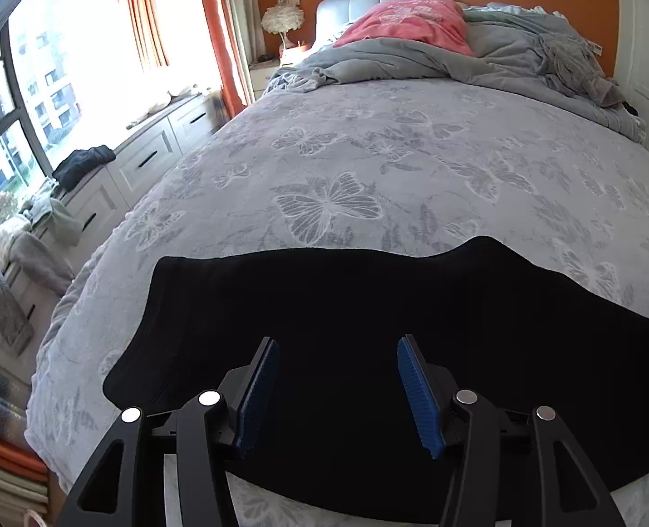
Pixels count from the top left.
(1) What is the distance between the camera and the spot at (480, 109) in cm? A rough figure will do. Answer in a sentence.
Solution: Its depth is about 57 cm.
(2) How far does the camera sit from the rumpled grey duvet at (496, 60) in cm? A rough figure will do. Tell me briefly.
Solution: Somewhere near 82 cm.
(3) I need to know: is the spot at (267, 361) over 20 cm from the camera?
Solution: no
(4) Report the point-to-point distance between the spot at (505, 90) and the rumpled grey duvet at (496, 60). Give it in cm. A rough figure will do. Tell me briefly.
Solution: Somewhere around 28 cm.
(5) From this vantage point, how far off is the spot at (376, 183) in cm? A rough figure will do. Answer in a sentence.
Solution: It's about 36 cm away.
